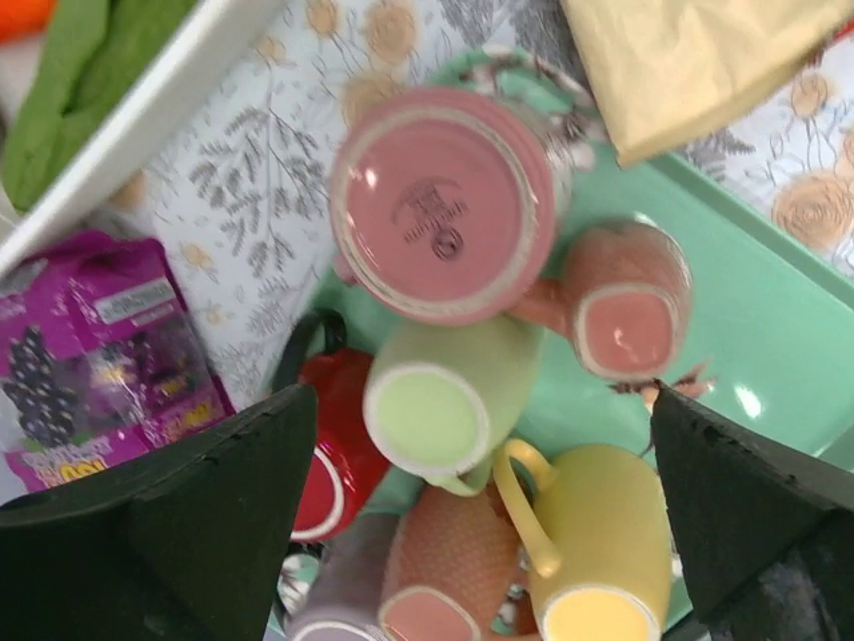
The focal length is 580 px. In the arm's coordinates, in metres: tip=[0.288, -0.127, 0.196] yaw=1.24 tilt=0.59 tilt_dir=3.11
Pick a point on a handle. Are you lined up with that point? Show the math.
Handle: pixel (542, 550)
Going straight down, the gripper lands at: (536, 284)
Gap right in the picture: about 0.009 m
Gap up in the picture: about -0.129 m
Picture right, in the arm's axes = (cos(yaw), sin(yaw)) = (cos(1.24), sin(1.24)) = (0.325, 0.946)
Picture up, in the arm's axes = (-sin(yaw), cos(yaw)) = (-0.946, 0.325)
Move = gap right * picture right + gap up * picture up = 0.009 * (0.325, 0.946) + (-0.129) * (-0.946, 0.325) = (0.125, -0.033) m
Target = tip + move = (0.288, -0.127) + (0.125, -0.033) = (0.413, -0.160) m
Distance to move = sqrt(0.125^2 + (-0.033)^2) = 0.129 m
Lined up (within 0.02 m)? 0.129 >= 0.02, so no
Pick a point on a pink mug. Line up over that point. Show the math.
Pink mug: pixel (613, 306)
Going straight down, the gripper lands at: (536, 284)
Gap right in the picture: about 0.035 m
Gap up in the picture: about 0.000 m
Picture right, in the arm's axes = (cos(yaw), sin(yaw)) = (cos(1.24), sin(1.24)) = (0.325, 0.946)
Picture up, in the arm's axes = (-sin(yaw), cos(yaw)) = (-0.946, 0.325)
Move = gap right * picture right + gap up * picture up = 0.035 * (0.325, 0.946) + 0.000 * (-0.946, 0.325) = (0.011, 0.033) m
Target = tip + move = (0.288, -0.127) + (0.011, 0.033) = (0.299, -0.094) m
Distance to move = sqrt(0.011^2 + 0.033^2) = 0.035 m
Lined up before the move (within 0.02 m)? 0.035 >= 0.02, so no
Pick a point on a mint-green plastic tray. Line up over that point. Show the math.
Mint-green plastic tray: pixel (817, 357)
Going straight down, the gripper lands at: (536, 284)
Gap right in the picture: about 0.148 m
Gap up in the picture: about -0.047 m
Picture right, in the arm's axes = (cos(yaw), sin(yaw)) = (cos(1.24), sin(1.24)) = (0.325, 0.946)
Picture up, in the arm's axes = (-sin(yaw), cos(yaw)) = (-0.946, 0.325)
Move = gap right * picture right + gap up * picture up = 0.148 * (0.325, 0.946) + (-0.047) * (-0.946, 0.325) = (0.093, 0.125) m
Target = tip + move = (0.288, -0.127) + (0.093, 0.125) = (0.381, -0.002) m
Distance to move = sqrt(0.093^2 + 0.125^2) = 0.156 m
Lined up before the move (within 0.02 m)? 0.156 >= 0.02, so no
